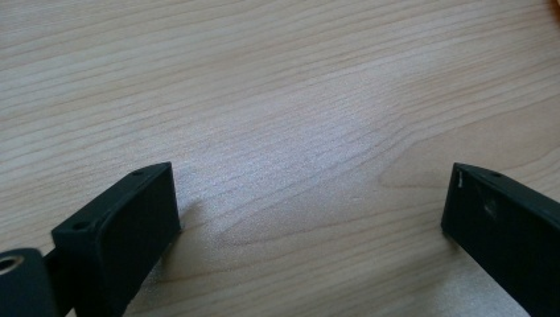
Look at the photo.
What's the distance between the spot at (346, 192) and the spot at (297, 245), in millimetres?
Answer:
Close to 26 mm.
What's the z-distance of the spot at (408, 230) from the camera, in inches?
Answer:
Approximately 3.9 in.
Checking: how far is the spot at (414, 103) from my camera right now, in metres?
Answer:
That's 0.123 m.
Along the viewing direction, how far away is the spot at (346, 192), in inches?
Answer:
Roughly 4.2 in from the viewpoint.
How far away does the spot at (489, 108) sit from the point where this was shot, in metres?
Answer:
0.122 m, roughly.
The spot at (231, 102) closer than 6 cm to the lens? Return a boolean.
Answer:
false
